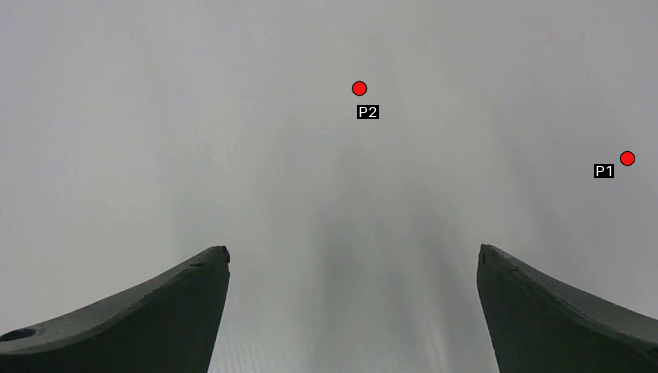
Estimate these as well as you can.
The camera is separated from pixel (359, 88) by 9.7 in.
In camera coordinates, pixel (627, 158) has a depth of 8.3 in.
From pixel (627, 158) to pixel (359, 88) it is 5.8 in.
